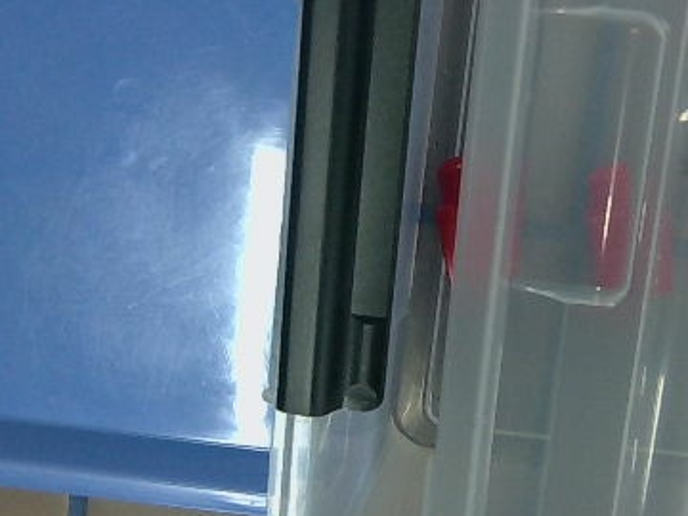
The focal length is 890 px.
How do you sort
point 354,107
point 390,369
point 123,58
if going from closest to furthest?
point 354,107
point 390,369
point 123,58

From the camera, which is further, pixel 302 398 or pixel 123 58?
pixel 123 58

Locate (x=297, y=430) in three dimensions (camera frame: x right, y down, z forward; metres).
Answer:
(-0.014, 0.053, 0.273)

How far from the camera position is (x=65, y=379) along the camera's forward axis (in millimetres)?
468

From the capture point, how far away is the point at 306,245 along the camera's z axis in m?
0.26

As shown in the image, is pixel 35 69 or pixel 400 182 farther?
pixel 35 69

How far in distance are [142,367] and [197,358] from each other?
1.14 inches

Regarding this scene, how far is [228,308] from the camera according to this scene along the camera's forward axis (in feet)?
1.48

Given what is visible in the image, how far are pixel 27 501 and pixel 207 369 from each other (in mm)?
123

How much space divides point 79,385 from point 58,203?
0.304 ft

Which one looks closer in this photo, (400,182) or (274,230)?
(400,182)

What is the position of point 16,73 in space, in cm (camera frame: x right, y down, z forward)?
(-15.4, -8.7, 44.5)

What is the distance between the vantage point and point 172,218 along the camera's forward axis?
1.467 ft

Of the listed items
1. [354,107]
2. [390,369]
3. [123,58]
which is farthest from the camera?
[123,58]

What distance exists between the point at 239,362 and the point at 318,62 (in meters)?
0.23

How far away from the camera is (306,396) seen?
10.56 inches

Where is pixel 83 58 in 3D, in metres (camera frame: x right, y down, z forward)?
(-0.122, -0.094, 0.439)

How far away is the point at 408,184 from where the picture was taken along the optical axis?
26.9 centimetres

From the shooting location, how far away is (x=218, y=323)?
1.487 feet

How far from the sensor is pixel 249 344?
1.486 feet

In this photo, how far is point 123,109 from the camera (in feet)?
1.45

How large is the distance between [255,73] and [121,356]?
0.516 ft

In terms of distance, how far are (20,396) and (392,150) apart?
296 millimetres
